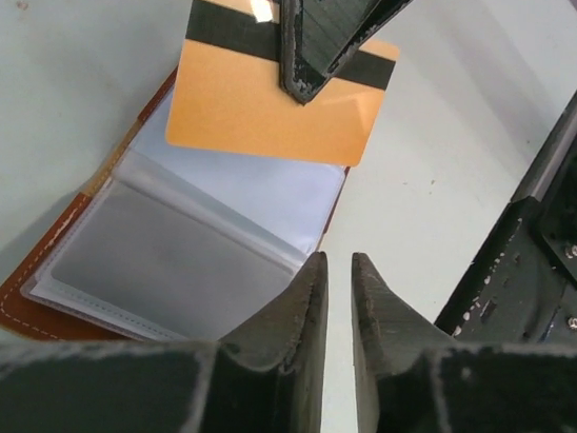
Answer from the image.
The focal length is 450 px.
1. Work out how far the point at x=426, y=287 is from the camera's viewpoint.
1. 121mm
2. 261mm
2
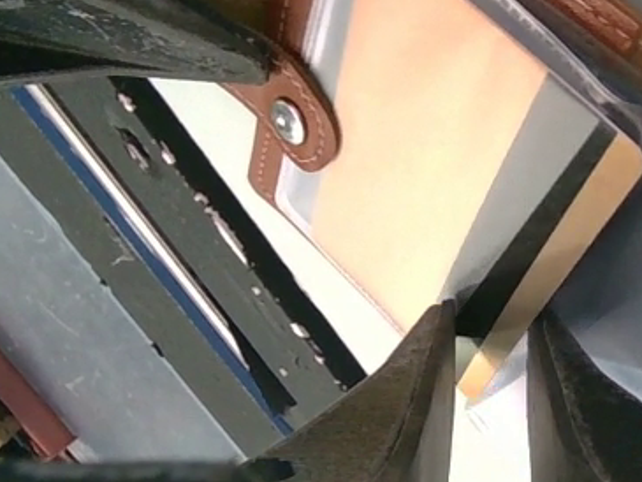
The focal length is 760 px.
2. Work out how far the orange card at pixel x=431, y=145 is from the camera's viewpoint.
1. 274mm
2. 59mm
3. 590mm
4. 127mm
4
